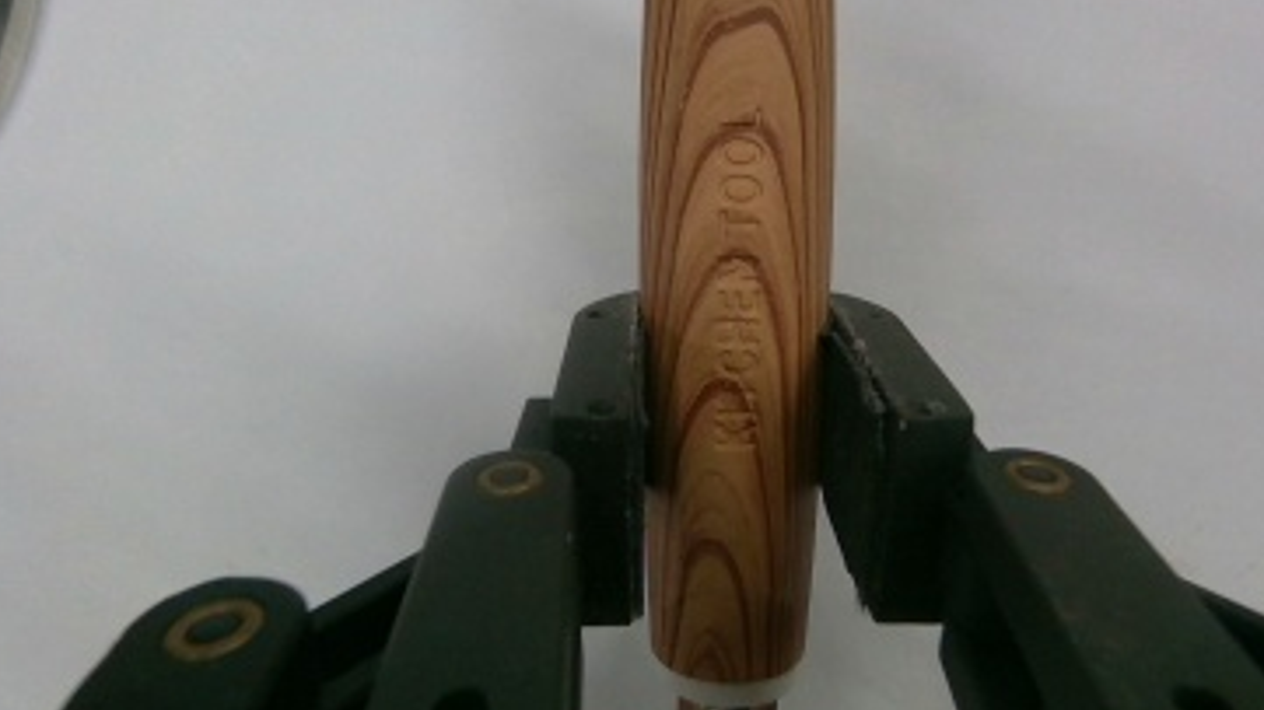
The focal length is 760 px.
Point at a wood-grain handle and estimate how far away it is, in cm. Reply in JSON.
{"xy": [737, 267], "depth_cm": 9.0}
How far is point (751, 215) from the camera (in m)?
0.089
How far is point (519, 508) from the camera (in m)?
0.067
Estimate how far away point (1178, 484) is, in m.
0.139
